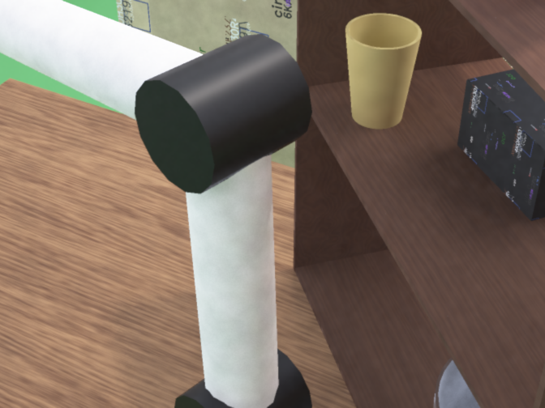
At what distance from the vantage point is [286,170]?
1.283 m

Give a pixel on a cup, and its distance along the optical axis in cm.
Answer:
[380,66], 85.4 cm

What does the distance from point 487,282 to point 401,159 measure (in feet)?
0.566

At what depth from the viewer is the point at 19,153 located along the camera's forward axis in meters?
1.316

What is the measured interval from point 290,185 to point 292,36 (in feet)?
1.227

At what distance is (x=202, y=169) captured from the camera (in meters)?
0.549

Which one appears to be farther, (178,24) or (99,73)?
(178,24)

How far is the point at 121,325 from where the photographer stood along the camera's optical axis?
1055mm

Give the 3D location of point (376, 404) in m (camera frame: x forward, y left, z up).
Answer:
(0.958, -0.106, -0.205)

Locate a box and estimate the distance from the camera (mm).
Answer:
(525, 146), 776 mm

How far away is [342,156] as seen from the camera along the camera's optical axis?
0.870 meters

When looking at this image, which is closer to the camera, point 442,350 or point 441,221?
point 441,221

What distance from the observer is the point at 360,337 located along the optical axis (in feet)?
3.385

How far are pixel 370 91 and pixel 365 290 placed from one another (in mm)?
296

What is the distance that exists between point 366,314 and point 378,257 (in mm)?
100

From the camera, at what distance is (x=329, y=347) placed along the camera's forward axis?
102.6 centimetres

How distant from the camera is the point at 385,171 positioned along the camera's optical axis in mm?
853

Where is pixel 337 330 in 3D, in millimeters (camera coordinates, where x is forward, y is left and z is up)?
(1040, -72, -140)
